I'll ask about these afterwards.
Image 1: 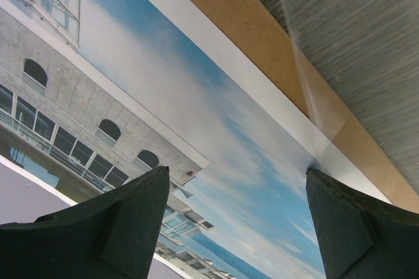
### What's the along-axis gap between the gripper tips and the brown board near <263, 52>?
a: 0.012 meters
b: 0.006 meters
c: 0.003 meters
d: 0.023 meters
d

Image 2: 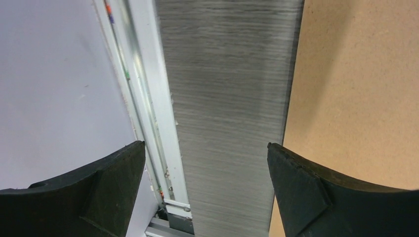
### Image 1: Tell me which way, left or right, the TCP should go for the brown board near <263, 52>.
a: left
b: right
b

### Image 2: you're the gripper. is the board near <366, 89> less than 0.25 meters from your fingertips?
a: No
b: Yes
b

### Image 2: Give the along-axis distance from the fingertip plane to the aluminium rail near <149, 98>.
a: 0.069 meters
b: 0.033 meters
a

